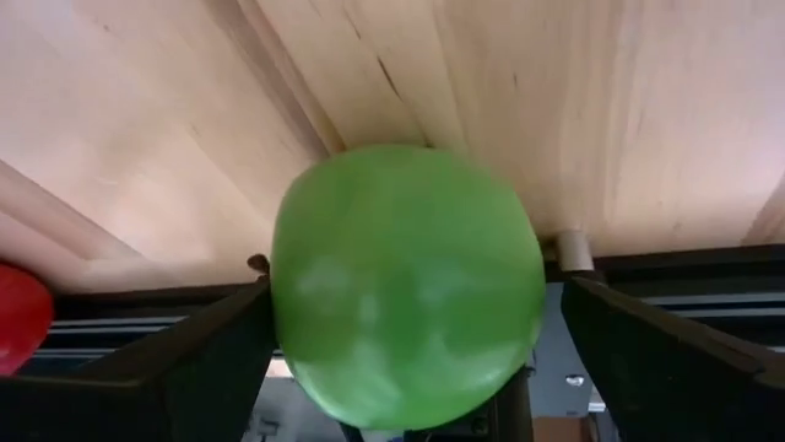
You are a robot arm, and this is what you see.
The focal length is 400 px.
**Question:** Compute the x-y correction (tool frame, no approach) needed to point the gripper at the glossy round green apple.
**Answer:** 0.7cm left and 1.2cm up, then it's aligned.

